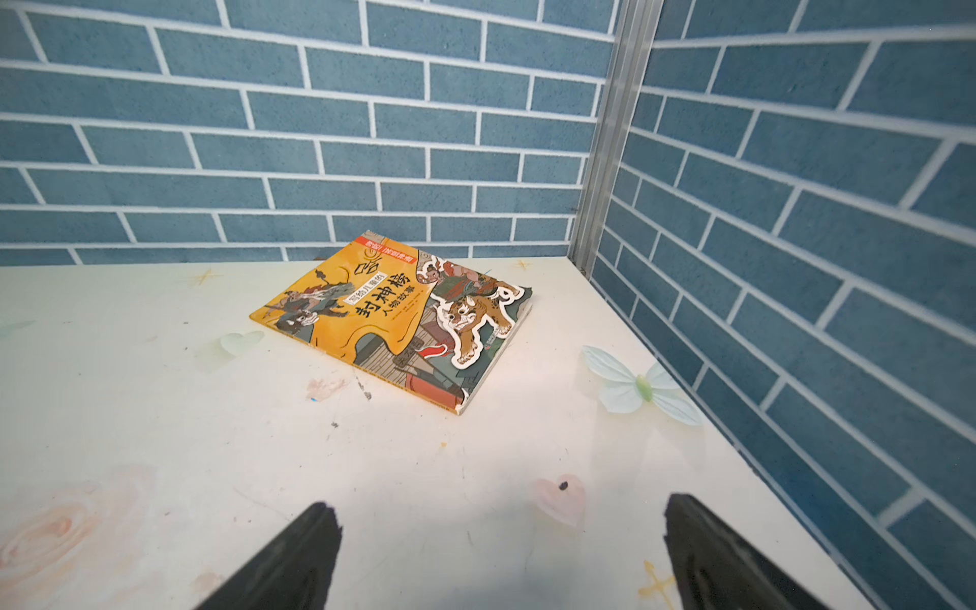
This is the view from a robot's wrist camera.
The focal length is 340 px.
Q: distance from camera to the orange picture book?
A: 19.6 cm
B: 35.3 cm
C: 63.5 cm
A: B: 35.3 cm
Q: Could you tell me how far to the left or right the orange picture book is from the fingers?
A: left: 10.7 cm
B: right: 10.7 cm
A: A: left: 10.7 cm
